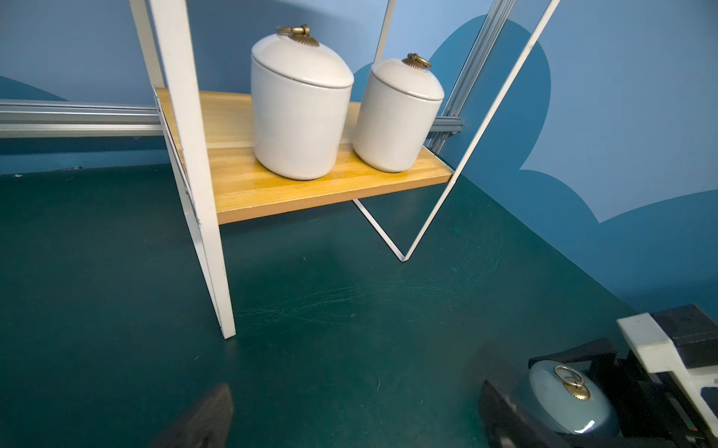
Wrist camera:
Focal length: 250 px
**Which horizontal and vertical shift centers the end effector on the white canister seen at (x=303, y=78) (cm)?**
left 3.3; up 10.4

